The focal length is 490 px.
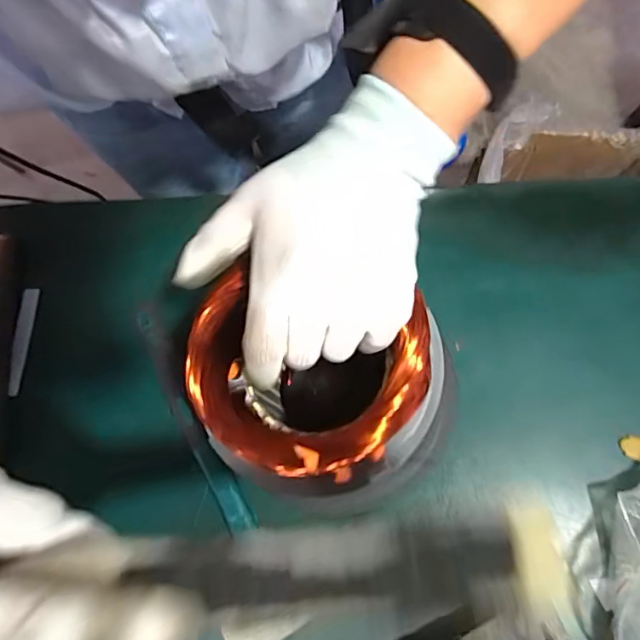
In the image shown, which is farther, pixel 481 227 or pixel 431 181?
pixel 481 227

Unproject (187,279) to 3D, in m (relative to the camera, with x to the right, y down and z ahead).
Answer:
(-0.070, -0.023, 0.279)

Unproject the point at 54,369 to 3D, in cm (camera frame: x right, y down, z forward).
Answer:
(-23.9, 4.3, 48.7)

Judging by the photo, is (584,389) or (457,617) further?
(584,389)

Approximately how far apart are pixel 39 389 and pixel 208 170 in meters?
0.305

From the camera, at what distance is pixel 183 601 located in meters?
0.166

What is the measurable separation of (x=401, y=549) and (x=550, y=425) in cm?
32.3

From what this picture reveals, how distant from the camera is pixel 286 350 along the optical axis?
0.263 metres

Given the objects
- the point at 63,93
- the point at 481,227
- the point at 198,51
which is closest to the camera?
the point at 198,51

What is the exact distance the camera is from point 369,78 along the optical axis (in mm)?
253

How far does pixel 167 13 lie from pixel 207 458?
316mm

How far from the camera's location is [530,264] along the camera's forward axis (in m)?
0.470

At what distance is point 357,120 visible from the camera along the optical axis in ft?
0.829

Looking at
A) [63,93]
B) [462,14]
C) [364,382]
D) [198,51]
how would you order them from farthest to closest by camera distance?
[364,382], [63,93], [198,51], [462,14]

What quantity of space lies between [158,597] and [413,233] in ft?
0.638

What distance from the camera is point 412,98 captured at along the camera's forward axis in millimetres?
240

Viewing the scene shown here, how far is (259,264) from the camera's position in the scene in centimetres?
25.1

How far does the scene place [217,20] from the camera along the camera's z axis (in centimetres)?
27.9

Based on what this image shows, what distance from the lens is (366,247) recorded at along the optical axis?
258mm

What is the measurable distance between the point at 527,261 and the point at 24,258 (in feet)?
1.616

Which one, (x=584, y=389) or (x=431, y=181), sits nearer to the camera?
(x=431, y=181)

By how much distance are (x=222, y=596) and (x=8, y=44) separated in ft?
1.004

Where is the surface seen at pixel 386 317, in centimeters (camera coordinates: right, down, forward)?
(3.7, -0.2, 26.4)
